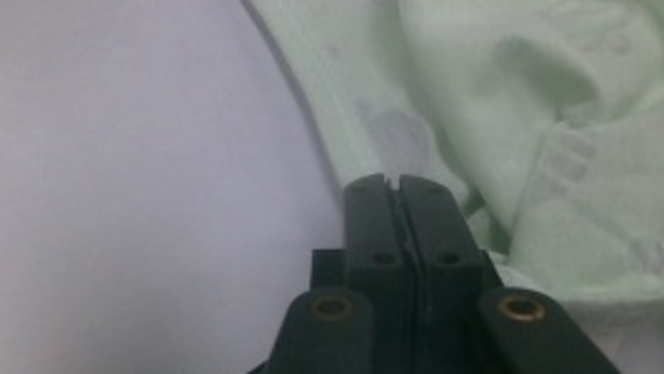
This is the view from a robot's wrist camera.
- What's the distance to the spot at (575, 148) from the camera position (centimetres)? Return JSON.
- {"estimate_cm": 10.5}
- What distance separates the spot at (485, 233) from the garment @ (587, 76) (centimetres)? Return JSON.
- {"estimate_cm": 4.3}
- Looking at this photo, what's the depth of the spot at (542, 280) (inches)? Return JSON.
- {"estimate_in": 3.7}
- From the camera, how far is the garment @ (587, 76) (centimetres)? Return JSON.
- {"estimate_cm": 11.2}
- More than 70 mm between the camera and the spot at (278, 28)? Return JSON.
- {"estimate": true}
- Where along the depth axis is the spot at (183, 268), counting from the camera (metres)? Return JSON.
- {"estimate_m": 0.114}
